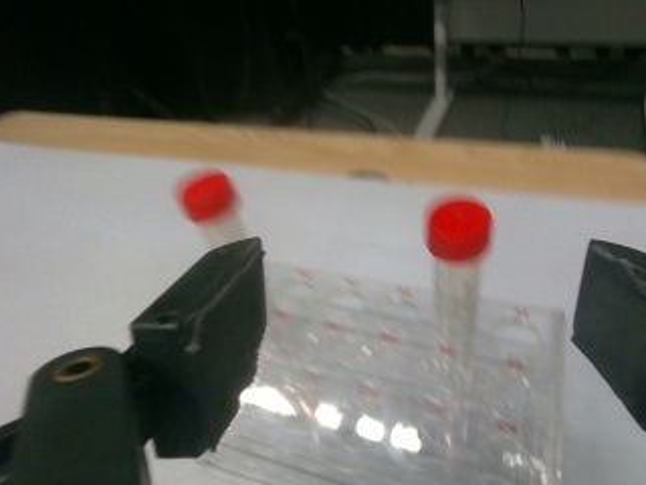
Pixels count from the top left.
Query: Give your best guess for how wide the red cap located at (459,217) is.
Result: 1.8 cm.
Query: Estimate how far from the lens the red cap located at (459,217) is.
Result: 13.4 cm.
